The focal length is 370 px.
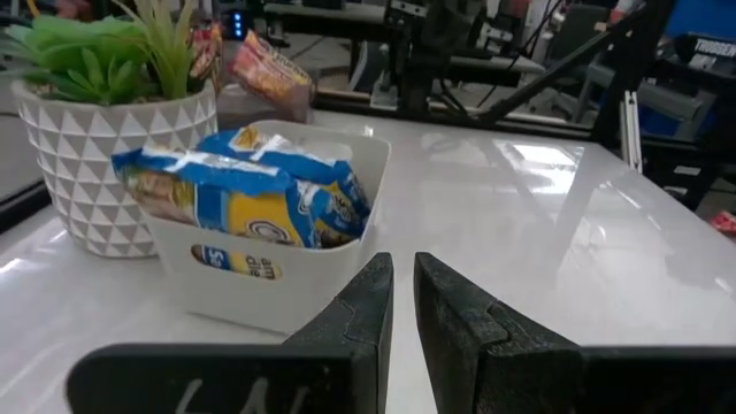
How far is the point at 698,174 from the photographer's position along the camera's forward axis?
704mm

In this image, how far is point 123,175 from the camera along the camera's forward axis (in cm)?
20.8

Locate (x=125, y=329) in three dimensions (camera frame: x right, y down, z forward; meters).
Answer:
(-0.164, 0.079, 0.247)

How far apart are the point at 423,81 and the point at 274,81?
0.281m

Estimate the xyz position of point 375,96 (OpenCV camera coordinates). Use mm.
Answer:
(9, -229, 745)

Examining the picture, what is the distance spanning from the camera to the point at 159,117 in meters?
0.258

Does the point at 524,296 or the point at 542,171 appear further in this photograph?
the point at 542,171

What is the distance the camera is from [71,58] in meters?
0.247

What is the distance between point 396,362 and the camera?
9.67 inches

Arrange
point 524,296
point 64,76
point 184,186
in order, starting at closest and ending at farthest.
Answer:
point 184,186, point 64,76, point 524,296

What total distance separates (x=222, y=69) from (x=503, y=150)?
0.459 m

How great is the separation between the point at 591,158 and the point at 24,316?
731mm

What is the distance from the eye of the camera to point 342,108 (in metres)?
0.707

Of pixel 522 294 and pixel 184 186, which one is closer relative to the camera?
pixel 184 186

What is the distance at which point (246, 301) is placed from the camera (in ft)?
0.797

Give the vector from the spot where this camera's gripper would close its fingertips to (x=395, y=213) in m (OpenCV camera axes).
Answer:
(0.016, -0.016, 0.303)

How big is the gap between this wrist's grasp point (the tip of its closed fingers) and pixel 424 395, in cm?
15.3

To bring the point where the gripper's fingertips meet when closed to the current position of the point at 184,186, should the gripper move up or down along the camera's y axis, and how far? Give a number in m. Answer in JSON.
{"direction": "up", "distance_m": 0.032}

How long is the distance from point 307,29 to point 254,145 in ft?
2.843

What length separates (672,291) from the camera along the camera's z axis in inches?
13.28

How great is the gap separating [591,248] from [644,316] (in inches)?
3.74

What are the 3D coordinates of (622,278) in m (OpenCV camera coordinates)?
(0.237, 0.064, 0.348)

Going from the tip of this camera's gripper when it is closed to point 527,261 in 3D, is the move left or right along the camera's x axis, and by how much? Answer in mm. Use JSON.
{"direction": "right", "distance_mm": 140}

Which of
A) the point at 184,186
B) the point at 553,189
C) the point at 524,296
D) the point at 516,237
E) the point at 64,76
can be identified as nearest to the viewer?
the point at 184,186

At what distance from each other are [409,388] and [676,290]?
28.2cm

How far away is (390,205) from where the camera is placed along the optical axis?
427 millimetres

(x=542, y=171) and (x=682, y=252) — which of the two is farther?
(x=542, y=171)
